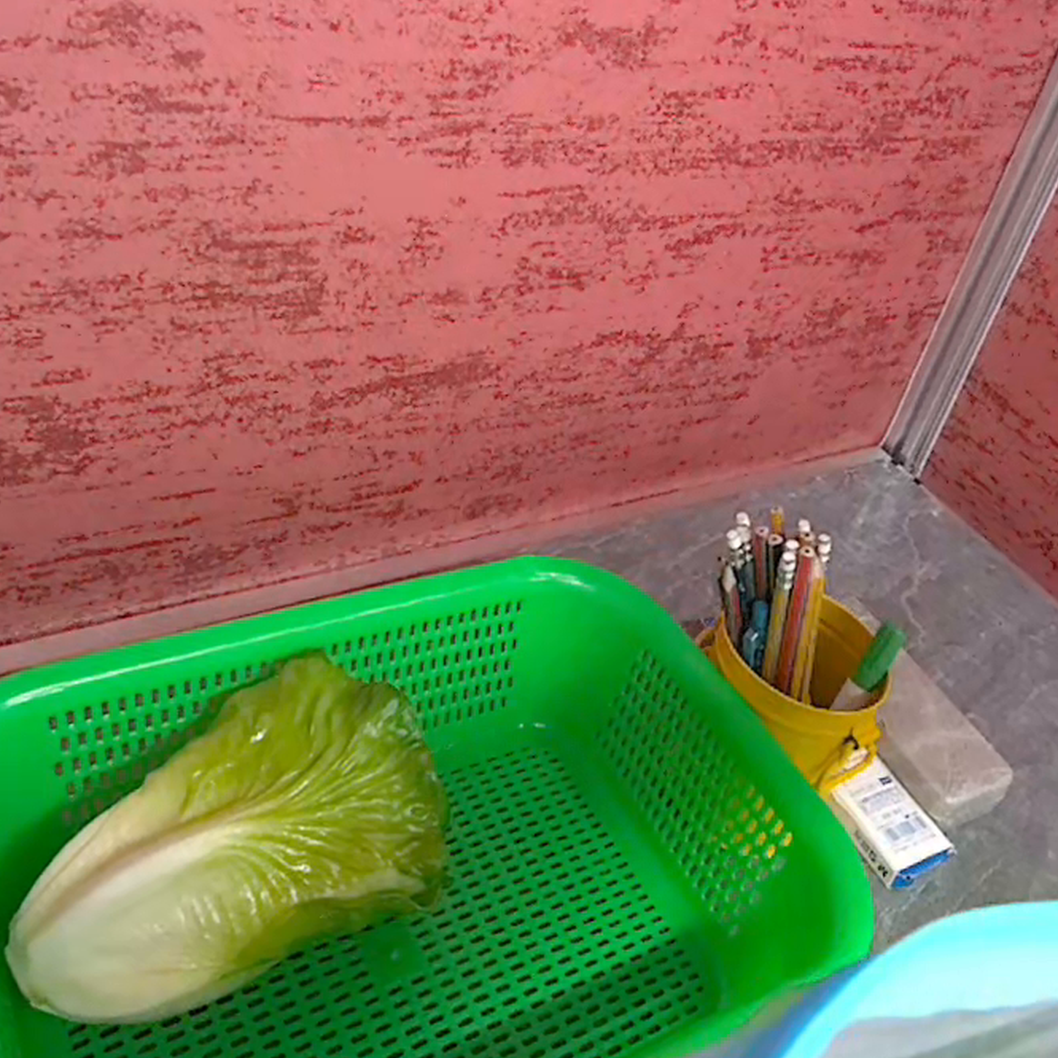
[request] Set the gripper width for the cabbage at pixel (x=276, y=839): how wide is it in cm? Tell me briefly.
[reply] The cabbage at pixel (x=276, y=839) is roughly 9.2 centimeters across.
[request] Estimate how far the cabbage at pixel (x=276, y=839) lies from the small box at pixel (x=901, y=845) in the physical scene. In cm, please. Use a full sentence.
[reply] As the crow flies, the small box at pixel (x=901, y=845) to the cabbage at pixel (x=276, y=839) is 36.5 centimeters.
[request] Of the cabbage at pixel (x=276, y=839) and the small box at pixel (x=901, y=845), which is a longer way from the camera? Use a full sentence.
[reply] Ranking the cabbage at pixel (x=276, y=839) and the small box at pixel (x=901, y=845) by depth, the farther comes out as the small box.
